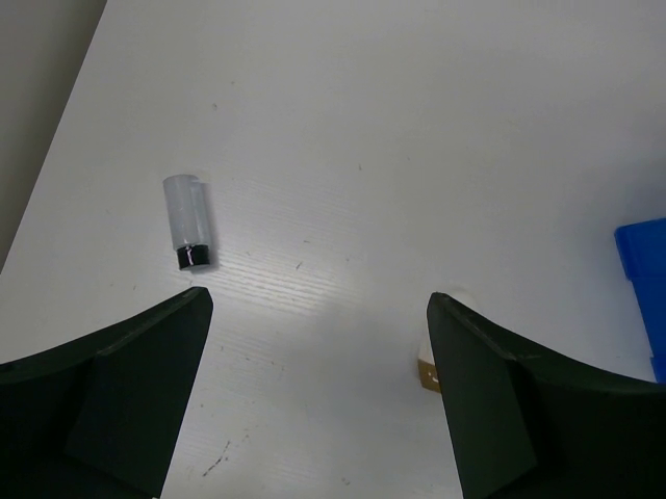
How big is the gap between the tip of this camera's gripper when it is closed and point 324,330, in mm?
262

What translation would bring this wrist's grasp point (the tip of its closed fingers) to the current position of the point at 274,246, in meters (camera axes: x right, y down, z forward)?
(-0.054, -0.023, 0.266)

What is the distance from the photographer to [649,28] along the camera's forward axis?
1.501ft

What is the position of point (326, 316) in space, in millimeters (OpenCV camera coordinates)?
(-7, 63, 407)

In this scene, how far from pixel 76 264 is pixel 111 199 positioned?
7.5cm

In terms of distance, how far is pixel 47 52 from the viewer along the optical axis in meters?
0.43

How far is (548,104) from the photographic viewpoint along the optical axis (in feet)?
1.45

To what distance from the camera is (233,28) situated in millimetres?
448

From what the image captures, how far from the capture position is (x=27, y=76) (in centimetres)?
42.1

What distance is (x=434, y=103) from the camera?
440 millimetres

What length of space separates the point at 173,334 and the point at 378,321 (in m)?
0.31

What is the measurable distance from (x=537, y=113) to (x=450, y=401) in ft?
1.37

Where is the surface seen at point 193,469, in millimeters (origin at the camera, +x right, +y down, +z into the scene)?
(-133, 206, 385)

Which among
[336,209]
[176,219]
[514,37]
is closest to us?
[176,219]

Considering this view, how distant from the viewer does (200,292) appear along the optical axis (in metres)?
0.14

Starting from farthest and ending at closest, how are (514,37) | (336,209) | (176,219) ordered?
(514,37)
(336,209)
(176,219)

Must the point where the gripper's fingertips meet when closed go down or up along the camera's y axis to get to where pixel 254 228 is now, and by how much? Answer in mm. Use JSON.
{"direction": "up", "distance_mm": 42}

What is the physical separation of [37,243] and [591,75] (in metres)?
0.62

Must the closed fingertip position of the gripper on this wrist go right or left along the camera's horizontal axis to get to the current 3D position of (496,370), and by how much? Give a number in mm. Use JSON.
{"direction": "right", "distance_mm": 42}

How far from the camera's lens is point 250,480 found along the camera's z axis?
0.38m

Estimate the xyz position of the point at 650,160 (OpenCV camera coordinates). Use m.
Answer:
(0.343, -0.100, 0.436)

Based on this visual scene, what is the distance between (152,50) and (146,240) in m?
0.21

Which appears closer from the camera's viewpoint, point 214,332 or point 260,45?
point 214,332

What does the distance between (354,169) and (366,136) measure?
3.9 centimetres

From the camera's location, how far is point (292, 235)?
1.369 ft

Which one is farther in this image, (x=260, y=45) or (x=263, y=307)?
(x=260, y=45)

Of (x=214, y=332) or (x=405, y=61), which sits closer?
(x=214, y=332)
